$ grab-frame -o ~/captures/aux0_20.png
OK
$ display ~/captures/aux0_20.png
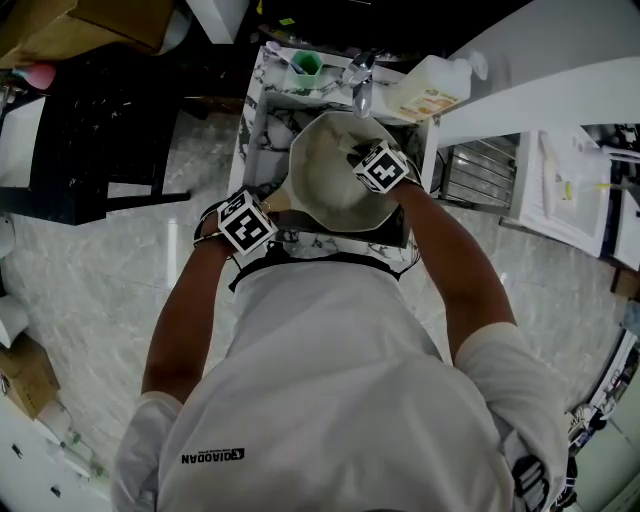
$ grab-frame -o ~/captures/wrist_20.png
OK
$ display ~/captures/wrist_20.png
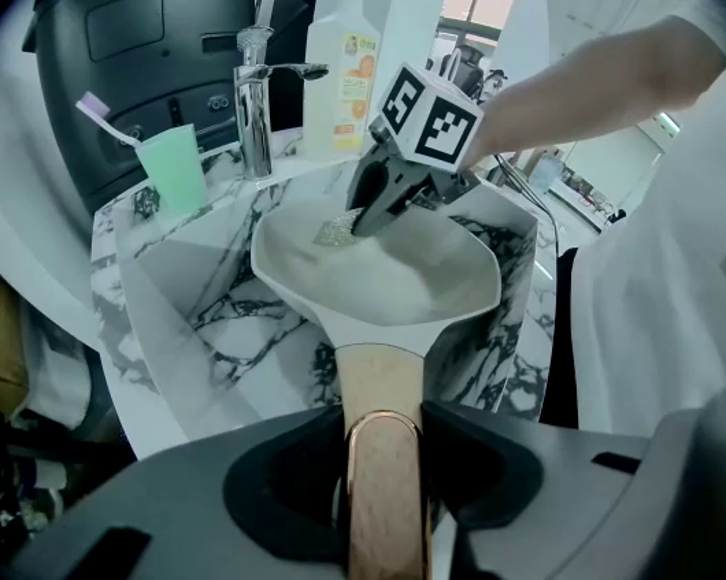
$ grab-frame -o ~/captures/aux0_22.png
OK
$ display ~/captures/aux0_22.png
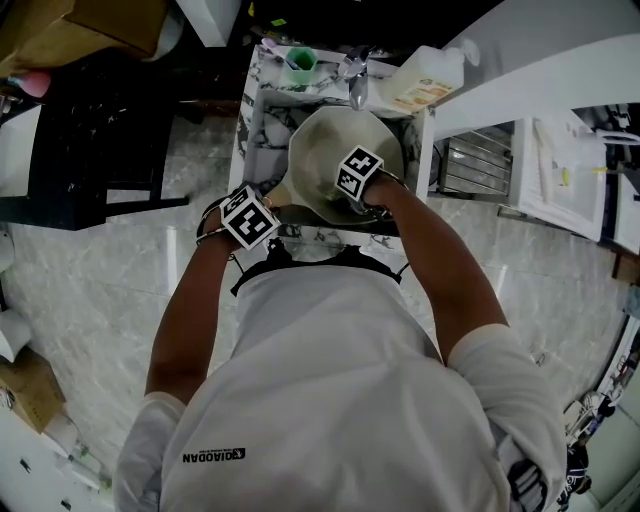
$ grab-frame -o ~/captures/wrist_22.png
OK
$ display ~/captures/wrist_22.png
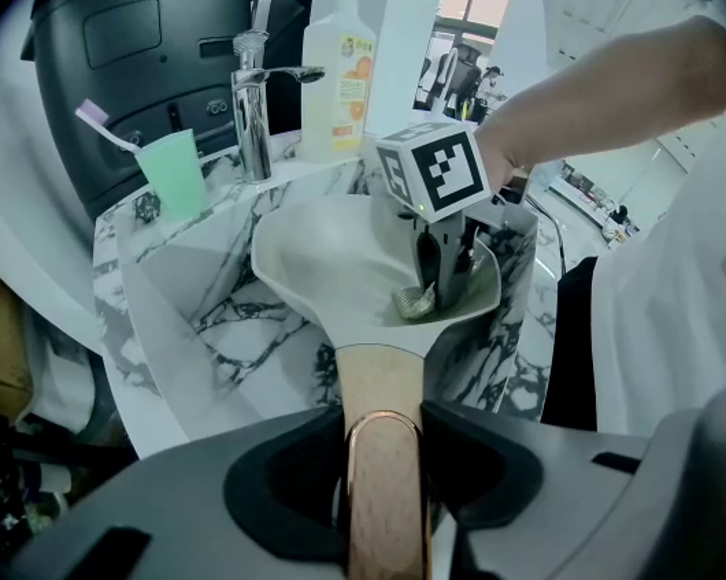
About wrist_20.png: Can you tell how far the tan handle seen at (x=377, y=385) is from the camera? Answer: 10.3 cm
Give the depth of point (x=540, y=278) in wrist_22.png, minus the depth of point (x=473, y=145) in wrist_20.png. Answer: -3.8 cm
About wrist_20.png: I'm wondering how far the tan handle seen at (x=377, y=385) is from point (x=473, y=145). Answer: 25.5 cm
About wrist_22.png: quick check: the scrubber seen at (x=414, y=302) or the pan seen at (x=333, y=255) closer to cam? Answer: the scrubber
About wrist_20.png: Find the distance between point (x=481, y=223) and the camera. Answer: 30.5 cm
